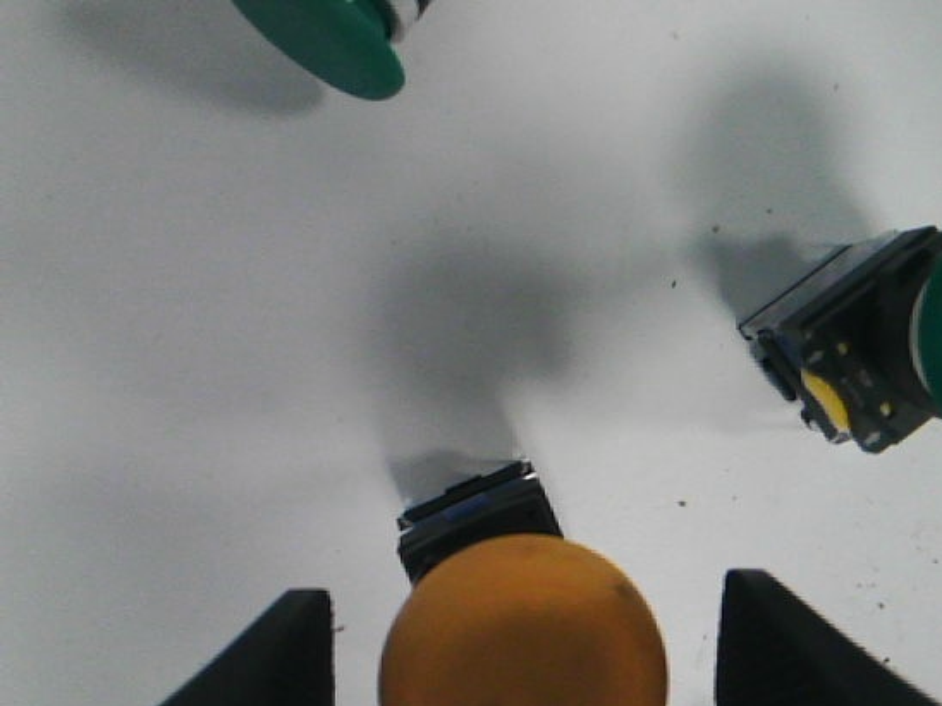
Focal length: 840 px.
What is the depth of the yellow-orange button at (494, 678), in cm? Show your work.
Real size ≈ 3.8 cm
Endpoints: (379, 678), (667, 678)
Size in the image = 667 − 379 = 288 px
Distance from the camera = focal length × real size ÷ size in the image = 840 × 3.8 ÷ 288 = 11.1 cm
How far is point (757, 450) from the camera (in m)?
0.193
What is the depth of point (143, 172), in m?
0.180
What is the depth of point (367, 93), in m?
0.158
